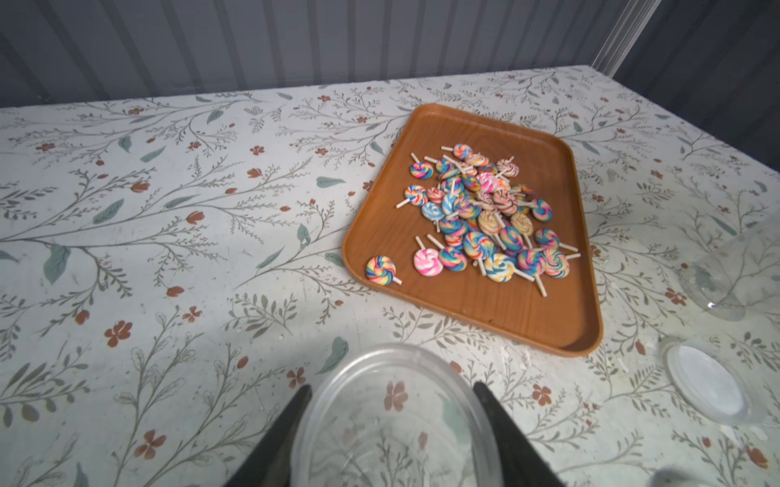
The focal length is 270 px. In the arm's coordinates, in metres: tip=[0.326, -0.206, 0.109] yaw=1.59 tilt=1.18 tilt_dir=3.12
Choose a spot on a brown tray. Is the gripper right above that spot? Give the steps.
Brown tray: pixel (556, 323)
Where the gripper would land: (373, 438)
Gap right in the picture ≈ 0.148 m
Gap up in the picture ≈ 0.075 m
Picture right, in the arm's axes = (cos(yaw), sin(yaw)) = (cos(1.59), sin(1.59)) = (-0.019, 1.000)
Picture up, in the arm's axes = (-sin(yaw), cos(yaw)) = (-1.000, -0.019)
Move = gap right * picture right + gap up * picture up = 0.148 * (-0.019, 1.000) + 0.075 * (-1.000, -0.019) = (-0.078, 0.147) m
Target = tip + move = (0.326, -0.206) + (-0.078, 0.147) = (0.248, -0.059) m
Length of the move = sqrt((-0.078)^2 + 0.147^2) = 0.166 m
Lined up (within 0.02 m)? 0.166 >= 0.02, so no
